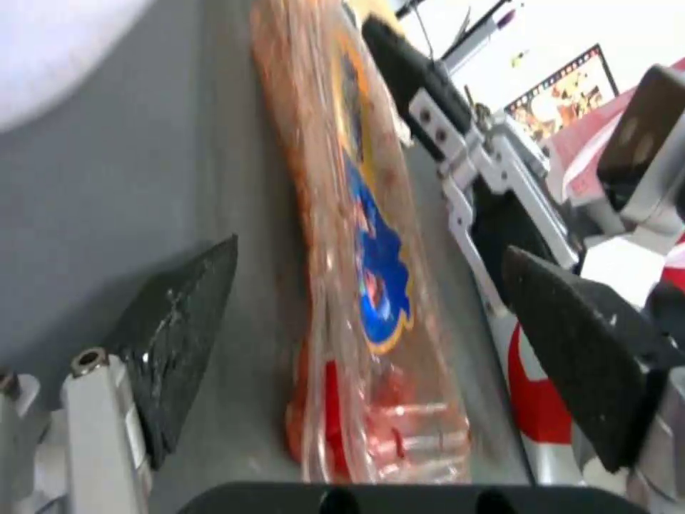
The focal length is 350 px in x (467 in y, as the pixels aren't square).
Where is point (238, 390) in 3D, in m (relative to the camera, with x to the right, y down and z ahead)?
(-0.036, 0.034, 0.120)

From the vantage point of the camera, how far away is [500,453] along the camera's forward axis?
0.316m

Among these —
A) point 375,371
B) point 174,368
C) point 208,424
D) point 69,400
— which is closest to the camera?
point 69,400

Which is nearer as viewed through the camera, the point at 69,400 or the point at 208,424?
the point at 69,400

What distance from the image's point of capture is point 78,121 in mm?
105

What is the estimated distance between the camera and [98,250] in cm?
9.8

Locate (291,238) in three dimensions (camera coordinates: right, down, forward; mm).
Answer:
(-25, -7, 171)

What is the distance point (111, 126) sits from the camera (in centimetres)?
11.4

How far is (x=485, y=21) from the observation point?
329.6 cm

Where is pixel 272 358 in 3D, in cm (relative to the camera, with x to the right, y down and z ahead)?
(-2.7, 3.0, 13.6)

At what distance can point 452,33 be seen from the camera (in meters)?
2.603

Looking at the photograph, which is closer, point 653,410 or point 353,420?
point 653,410

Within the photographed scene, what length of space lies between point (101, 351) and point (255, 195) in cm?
9.4

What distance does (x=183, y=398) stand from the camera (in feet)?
0.302

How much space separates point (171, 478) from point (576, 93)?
170.6 cm

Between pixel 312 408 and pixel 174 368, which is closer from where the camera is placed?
pixel 174 368

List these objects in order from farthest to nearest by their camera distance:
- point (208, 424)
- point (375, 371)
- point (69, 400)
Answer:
point (375, 371), point (208, 424), point (69, 400)

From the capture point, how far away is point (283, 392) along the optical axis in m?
0.135

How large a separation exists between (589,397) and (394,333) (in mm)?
72

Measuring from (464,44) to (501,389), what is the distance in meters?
3.557

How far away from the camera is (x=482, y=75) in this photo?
3.403 m

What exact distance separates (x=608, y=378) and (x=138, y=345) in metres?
0.109

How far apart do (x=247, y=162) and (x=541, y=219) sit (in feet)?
0.430
